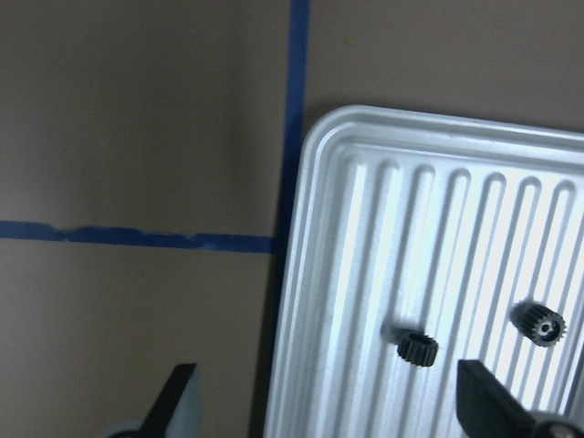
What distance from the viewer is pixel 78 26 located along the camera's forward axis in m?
0.22

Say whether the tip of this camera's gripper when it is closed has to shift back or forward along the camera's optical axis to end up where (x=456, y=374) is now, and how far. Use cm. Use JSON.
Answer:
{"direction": "back", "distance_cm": 2.8}

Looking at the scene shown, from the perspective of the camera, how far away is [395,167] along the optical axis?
0.23 m

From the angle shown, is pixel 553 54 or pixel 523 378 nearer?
pixel 553 54

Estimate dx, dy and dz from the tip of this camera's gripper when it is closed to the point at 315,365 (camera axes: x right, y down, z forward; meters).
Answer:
(0.001, 0.029, 0.092)

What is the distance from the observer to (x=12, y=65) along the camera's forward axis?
21.9 centimetres

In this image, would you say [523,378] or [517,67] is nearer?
[517,67]

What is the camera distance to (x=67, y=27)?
21.6cm

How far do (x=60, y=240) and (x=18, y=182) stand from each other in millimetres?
38

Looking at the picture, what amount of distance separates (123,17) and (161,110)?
1.94 inches

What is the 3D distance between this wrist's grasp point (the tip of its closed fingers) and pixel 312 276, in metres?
0.09

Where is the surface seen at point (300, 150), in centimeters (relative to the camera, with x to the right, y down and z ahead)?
(0.4, -3.7, 23.0)

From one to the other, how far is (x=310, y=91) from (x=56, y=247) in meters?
0.17

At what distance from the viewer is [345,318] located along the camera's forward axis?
0.25 metres

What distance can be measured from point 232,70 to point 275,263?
0.11m

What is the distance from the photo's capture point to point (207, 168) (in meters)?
0.23

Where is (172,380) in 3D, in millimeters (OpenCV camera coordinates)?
(-38, 50, 132)

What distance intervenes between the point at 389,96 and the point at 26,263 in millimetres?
221

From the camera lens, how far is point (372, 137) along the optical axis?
228 millimetres

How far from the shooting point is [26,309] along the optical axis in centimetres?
24.5

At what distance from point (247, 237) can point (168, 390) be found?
0.395 feet

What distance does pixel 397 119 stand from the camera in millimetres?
222

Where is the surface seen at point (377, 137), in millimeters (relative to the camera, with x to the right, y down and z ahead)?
(45, -44, 228)

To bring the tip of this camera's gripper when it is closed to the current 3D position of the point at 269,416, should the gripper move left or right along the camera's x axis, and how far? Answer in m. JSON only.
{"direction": "left", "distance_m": 0.026}

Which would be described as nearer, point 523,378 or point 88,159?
point 88,159
